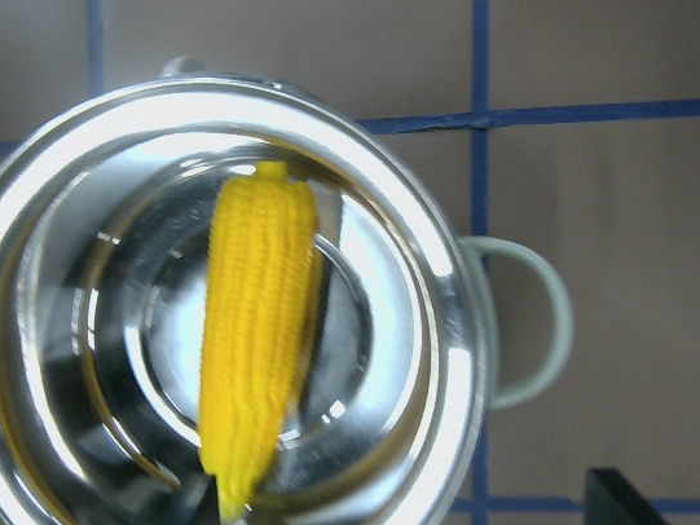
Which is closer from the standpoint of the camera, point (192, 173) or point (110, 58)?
point (192, 173)

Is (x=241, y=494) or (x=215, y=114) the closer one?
(x=215, y=114)

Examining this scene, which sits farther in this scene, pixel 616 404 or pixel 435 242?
pixel 616 404

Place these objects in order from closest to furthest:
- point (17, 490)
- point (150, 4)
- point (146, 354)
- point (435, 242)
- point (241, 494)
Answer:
point (435, 242) → point (17, 490) → point (241, 494) → point (146, 354) → point (150, 4)

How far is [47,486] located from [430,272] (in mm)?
203

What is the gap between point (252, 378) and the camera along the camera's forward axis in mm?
291

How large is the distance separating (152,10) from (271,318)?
224 millimetres

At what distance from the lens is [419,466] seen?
0.799ft

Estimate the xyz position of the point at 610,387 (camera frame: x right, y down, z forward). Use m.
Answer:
(0.156, 0.075, 0.358)

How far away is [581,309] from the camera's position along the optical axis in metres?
0.358

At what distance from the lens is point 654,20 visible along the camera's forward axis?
0.346 meters

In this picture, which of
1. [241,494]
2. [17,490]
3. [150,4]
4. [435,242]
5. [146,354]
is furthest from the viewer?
[150,4]

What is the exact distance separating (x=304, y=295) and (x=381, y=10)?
184mm

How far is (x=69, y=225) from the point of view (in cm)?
29.0

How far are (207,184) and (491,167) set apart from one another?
16.6 centimetres

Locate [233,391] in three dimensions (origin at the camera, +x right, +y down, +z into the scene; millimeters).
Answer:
(-56, 63, 291)

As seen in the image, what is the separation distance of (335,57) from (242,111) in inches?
5.65

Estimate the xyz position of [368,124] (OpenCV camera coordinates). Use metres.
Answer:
(0.011, -0.084, 0.368)

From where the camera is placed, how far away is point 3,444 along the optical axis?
0.270 m

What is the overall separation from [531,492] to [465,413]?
171 mm

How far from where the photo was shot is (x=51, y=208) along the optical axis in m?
0.275

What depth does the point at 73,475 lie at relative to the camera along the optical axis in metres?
0.292

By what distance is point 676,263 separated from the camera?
1.149 ft
